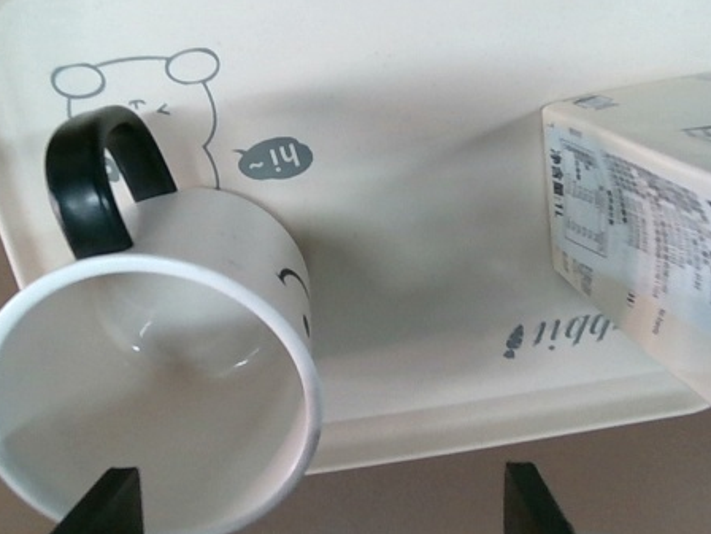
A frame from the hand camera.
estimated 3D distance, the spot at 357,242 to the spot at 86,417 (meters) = 0.12
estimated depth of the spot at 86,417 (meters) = 0.21
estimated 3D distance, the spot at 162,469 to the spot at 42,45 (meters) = 0.15
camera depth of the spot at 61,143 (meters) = 0.17
